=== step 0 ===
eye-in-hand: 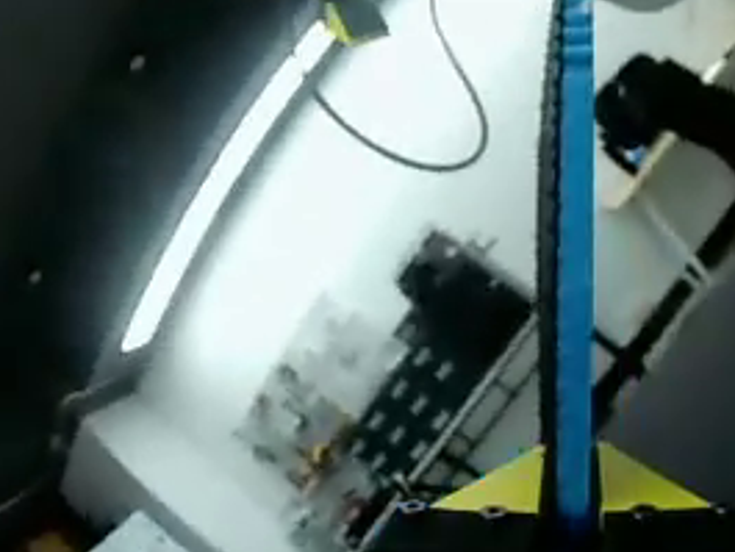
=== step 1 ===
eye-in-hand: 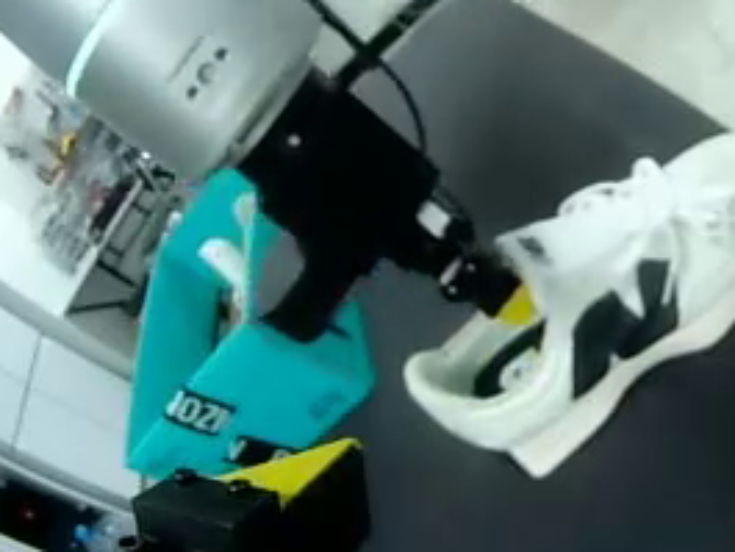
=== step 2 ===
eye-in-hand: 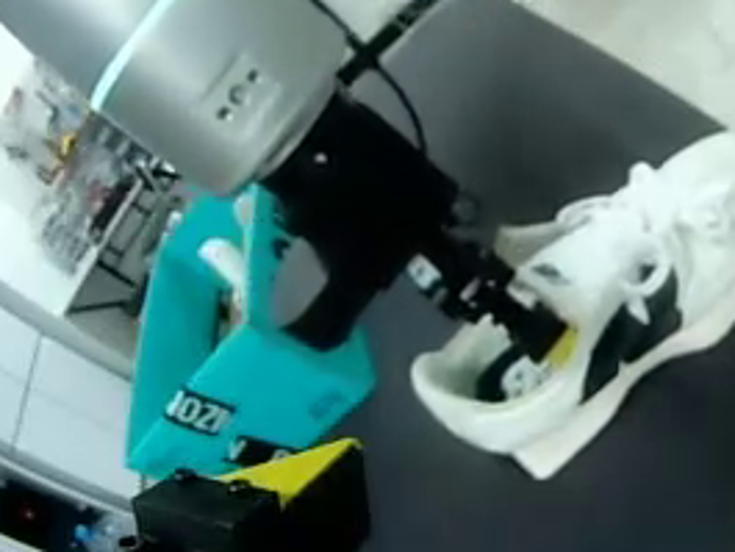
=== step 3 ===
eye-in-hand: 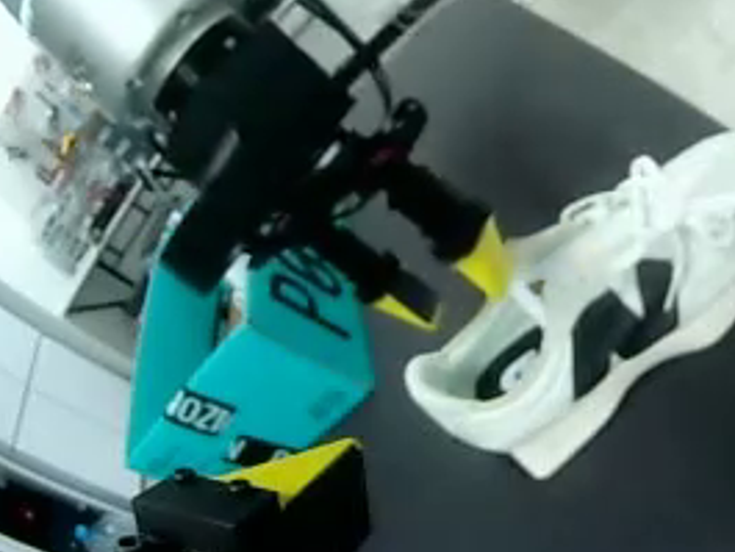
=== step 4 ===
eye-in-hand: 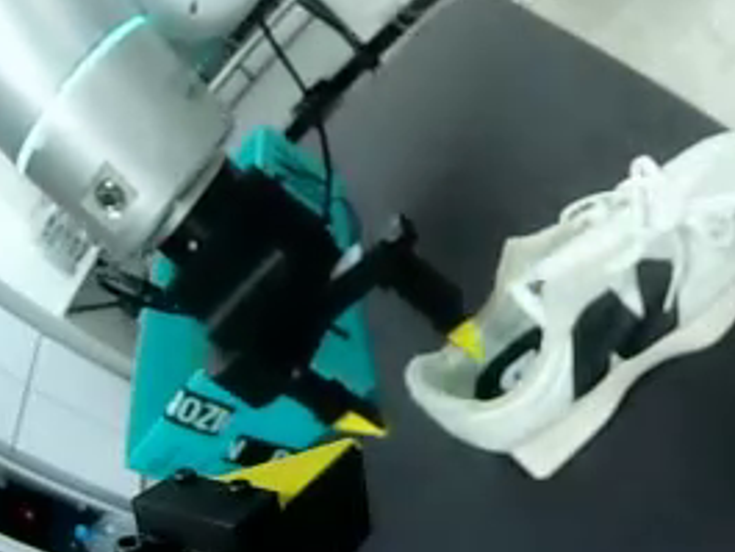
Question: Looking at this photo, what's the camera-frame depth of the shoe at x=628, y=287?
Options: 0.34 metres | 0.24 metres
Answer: 0.34 metres

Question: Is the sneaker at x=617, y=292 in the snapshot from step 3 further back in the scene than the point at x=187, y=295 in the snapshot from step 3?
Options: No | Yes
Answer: No

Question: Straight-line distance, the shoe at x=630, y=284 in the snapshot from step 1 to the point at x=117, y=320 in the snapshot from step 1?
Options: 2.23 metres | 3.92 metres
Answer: 3.92 metres

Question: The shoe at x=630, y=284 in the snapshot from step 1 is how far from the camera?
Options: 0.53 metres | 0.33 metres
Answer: 0.33 metres

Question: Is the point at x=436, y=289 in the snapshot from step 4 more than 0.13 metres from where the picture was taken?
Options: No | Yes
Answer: Yes

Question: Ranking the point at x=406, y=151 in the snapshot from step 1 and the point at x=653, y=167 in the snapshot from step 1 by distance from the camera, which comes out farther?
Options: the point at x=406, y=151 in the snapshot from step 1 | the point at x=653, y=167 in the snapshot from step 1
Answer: the point at x=653, y=167 in the snapshot from step 1

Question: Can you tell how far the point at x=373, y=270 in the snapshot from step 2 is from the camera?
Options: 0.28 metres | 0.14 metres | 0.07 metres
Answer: 0.28 metres

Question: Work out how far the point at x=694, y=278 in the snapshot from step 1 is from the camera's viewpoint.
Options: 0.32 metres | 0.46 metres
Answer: 0.32 metres

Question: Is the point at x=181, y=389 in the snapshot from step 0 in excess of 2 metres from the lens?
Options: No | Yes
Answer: Yes

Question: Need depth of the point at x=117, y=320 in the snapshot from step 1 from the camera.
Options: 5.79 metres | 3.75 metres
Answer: 3.75 metres

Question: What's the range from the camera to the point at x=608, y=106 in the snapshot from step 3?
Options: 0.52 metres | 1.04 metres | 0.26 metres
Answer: 0.52 metres

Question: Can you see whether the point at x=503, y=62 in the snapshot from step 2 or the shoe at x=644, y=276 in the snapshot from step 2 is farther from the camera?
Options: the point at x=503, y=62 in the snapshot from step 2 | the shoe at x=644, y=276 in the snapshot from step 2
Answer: the point at x=503, y=62 in the snapshot from step 2

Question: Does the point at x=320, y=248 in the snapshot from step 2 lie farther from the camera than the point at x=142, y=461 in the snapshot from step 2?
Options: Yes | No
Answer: No

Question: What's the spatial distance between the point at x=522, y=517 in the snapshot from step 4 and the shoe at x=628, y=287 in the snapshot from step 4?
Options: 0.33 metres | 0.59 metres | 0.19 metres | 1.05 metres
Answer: 0.19 metres

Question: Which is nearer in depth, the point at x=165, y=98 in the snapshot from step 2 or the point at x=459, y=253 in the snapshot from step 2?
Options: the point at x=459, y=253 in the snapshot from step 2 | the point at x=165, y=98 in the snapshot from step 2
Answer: the point at x=165, y=98 in the snapshot from step 2

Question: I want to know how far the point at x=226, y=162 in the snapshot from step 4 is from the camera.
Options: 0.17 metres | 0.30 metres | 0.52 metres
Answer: 0.30 metres

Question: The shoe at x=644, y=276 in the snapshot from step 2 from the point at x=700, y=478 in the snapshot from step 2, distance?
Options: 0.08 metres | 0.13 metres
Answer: 0.13 metres

